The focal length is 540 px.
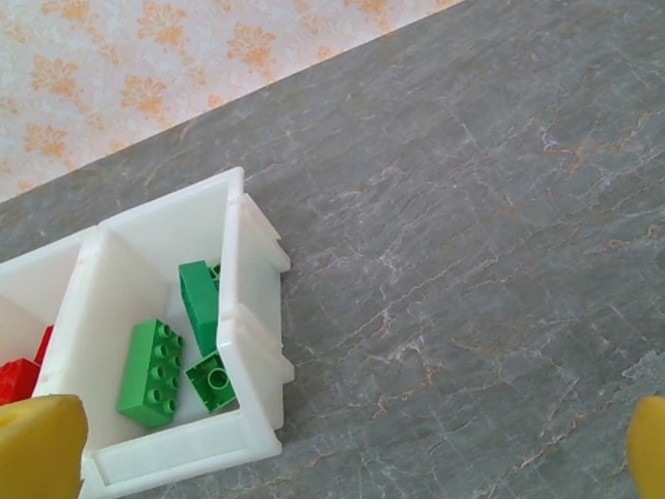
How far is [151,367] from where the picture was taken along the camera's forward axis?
35.7 cm

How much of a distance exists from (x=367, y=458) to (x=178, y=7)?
48.3 centimetres

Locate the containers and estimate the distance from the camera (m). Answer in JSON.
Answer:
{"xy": [249, 308], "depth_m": 0.317}

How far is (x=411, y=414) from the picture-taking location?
0.980ft

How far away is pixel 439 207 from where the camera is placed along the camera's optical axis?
379 millimetres

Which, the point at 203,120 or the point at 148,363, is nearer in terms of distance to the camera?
the point at 148,363

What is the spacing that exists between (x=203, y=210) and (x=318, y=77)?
246mm

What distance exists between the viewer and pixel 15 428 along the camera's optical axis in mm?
80

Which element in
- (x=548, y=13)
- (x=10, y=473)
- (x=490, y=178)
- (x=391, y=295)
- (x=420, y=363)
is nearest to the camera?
(x=10, y=473)

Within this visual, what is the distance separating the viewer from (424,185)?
399 mm

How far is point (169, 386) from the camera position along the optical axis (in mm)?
365

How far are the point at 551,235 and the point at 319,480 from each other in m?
0.20

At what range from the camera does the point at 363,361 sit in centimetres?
33.2

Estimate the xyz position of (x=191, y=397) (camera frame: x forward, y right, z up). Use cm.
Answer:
(36.7, -9.3, -9.8)

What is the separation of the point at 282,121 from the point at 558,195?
291 millimetres

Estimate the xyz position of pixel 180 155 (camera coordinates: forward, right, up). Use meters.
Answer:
(0.580, -0.163, 0.102)

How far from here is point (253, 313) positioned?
324mm

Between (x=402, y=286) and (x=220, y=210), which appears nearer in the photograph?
(x=402, y=286)
